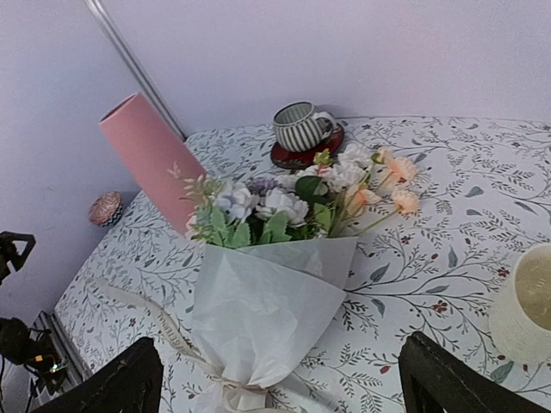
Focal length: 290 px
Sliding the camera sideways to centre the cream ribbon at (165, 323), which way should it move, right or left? left
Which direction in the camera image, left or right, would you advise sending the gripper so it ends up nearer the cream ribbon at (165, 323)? left
